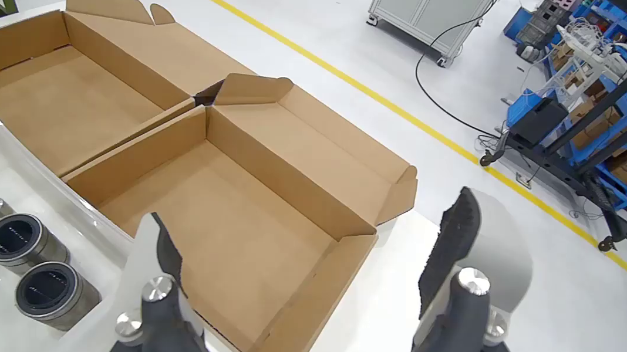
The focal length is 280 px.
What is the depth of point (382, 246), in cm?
48.4
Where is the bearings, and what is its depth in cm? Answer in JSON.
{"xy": [54, 286], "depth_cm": 25.7}
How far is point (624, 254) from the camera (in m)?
1.894
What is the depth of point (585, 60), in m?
1.903
